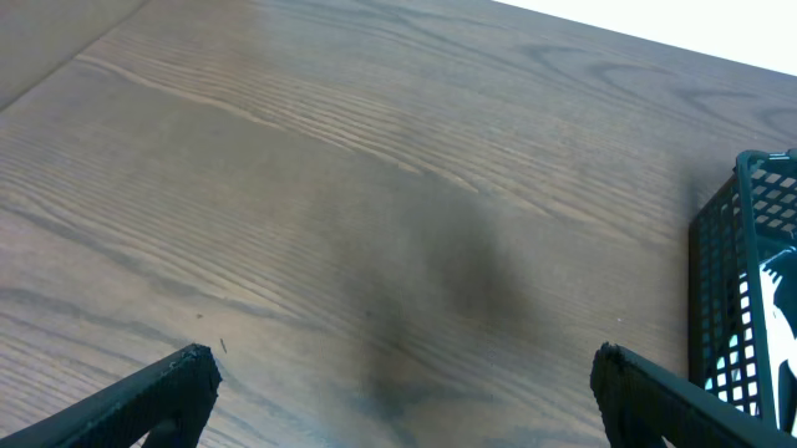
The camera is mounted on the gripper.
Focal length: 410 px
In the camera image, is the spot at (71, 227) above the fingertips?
yes
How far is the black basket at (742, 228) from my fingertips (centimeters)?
34.1 centimeters
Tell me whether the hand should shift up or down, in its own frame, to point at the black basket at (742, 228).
down
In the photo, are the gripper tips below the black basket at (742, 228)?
yes
